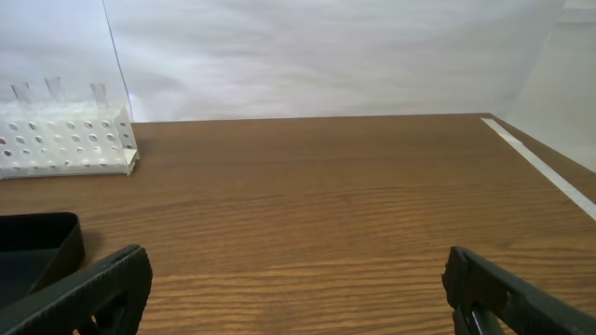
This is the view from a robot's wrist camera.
1. Taking x to grow rightward, would the offset dx = x_centre - x_object for the white perforated tube rack at (65,139) be negative or positive?
Positive.
2. Does the black tray at (42,250) appear somewhere other than left of the photo's centre?
No.
3. Is the white perforated tube rack at (65,139) closer to the image's left edge than to its right edge?
Yes.
